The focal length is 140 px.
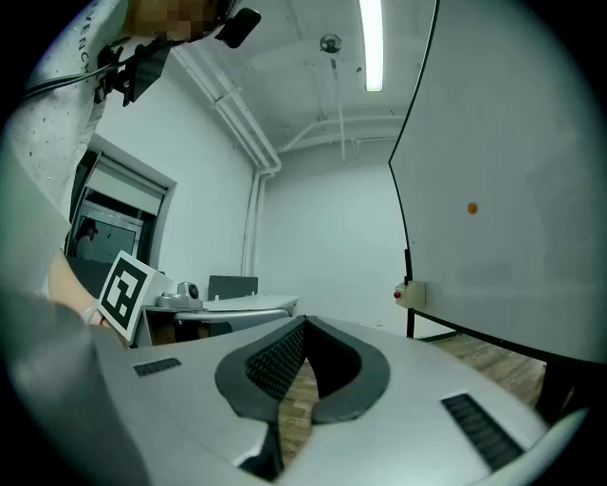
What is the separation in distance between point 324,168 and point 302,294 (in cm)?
221.4

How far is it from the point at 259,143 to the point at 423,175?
2.433m

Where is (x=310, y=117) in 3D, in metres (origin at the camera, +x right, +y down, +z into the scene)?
(0.105, -2.247, 2.106)

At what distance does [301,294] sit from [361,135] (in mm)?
2848

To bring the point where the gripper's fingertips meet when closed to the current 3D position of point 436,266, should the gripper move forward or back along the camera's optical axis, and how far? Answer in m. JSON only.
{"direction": "forward", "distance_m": 0.355}

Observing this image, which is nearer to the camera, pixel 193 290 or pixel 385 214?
pixel 193 290

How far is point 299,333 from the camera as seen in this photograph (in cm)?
8.7

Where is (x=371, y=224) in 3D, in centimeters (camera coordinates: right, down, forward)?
(100.4, -26.1, 204.3)

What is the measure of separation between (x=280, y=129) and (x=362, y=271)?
115.08 inches

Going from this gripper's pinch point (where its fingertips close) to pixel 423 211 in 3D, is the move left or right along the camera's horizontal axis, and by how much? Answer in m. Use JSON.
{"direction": "right", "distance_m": 0.552}

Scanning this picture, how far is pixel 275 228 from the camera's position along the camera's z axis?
7.947ft

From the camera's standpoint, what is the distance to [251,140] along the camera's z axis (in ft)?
5.821

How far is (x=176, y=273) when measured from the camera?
3.696 ft

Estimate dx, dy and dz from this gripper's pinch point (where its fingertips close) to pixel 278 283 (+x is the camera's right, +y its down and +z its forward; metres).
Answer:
(-0.415, 0.612, 2.114)

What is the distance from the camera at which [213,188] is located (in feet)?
5.268

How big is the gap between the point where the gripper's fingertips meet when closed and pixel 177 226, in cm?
168.6

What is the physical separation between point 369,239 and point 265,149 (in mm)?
2290

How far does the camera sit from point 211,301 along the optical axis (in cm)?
131.4

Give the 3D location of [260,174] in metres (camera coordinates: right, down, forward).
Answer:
(-0.802, -1.220, 2.385)

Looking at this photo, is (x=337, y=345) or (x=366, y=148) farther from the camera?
(x=366, y=148)

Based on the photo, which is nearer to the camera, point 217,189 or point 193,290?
point 193,290

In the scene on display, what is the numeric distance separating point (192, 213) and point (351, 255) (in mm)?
2117

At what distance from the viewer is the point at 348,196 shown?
7.284ft

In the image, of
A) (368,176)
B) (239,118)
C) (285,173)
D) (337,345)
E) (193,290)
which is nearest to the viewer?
(337,345)

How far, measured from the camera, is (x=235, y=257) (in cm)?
193.6

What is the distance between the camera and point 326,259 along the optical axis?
210.9 cm

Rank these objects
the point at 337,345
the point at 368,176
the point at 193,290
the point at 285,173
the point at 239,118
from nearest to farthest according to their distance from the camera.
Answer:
the point at 337,345
the point at 193,290
the point at 239,118
the point at 368,176
the point at 285,173
